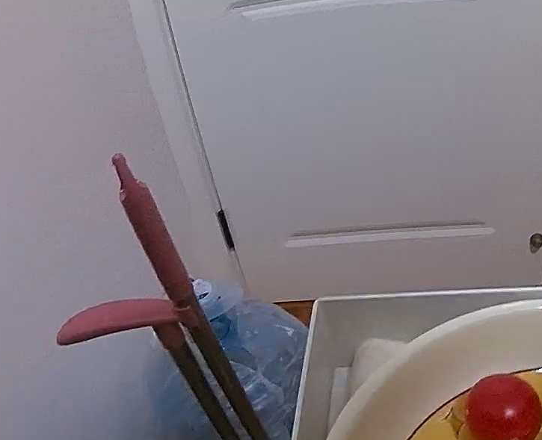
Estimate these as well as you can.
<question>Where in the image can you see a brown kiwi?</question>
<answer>not in frame</answer>
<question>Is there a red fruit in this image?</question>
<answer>yes</answer>
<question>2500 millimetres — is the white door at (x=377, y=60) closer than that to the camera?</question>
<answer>yes</answer>
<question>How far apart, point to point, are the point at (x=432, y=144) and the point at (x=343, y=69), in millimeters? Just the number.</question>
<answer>242</answer>
